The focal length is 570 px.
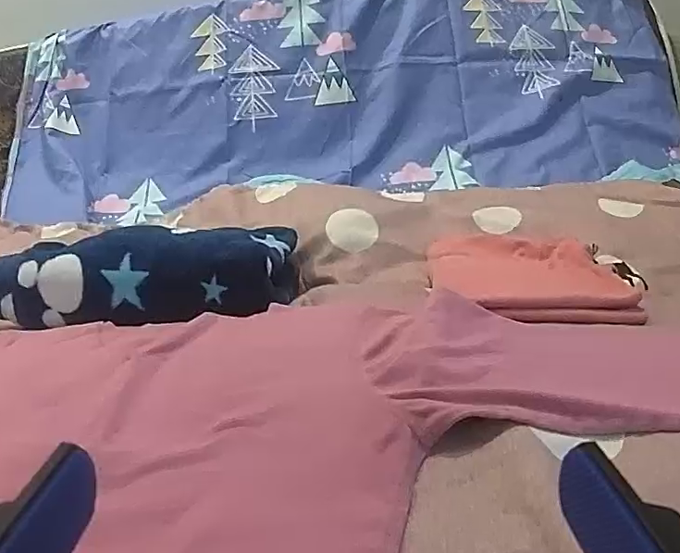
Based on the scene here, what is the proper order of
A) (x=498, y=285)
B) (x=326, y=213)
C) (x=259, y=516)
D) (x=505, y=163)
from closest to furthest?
1. (x=259, y=516)
2. (x=498, y=285)
3. (x=326, y=213)
4. (x=505, y=163)

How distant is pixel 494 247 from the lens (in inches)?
26.75

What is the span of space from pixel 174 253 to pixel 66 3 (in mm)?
1102

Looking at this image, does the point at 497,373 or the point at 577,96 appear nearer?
the point at 497,373

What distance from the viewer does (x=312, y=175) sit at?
109.7cm

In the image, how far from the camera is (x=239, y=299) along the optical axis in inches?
21.38

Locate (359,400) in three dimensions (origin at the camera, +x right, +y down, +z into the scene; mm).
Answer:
(13, 81, 366)

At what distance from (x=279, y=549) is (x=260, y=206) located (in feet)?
2.02

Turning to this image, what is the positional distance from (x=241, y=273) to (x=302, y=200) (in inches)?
11.44

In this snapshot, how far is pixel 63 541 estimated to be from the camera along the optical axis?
91 millimetres

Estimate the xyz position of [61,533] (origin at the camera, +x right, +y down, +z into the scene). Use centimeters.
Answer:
(-5.3, 4.9, 9.1)

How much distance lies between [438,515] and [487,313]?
0.19 m

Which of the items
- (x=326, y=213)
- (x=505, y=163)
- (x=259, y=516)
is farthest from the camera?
(x=505, y=163)

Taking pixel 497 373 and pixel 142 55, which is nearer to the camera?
pixel 497 373

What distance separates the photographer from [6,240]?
0.80m

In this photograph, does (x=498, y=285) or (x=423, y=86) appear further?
(x=423, y=86)

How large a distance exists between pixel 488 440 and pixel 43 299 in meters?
0.48

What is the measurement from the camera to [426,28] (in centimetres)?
112.2

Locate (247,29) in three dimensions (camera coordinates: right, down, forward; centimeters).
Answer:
(-19.4, -52.7, 111.9)

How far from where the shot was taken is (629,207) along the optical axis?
29.90 inches

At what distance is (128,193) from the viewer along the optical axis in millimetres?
1079

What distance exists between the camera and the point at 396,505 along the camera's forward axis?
0.29 metres

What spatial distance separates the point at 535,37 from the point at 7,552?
4.213 ft
